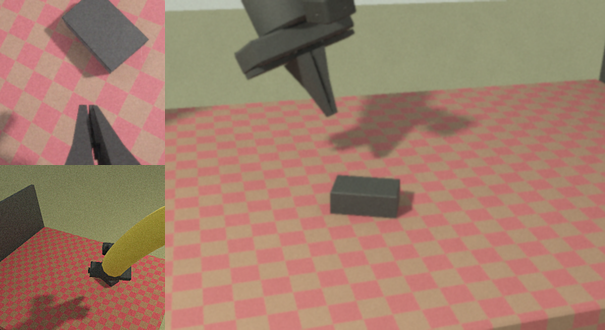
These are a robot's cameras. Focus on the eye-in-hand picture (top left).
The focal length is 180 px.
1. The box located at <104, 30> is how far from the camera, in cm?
15.8
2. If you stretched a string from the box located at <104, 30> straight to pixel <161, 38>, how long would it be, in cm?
5.9
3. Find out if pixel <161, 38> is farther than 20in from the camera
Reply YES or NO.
NO
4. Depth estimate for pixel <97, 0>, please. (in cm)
15.9
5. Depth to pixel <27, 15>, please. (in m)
0.191
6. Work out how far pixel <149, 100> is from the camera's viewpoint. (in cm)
17.7
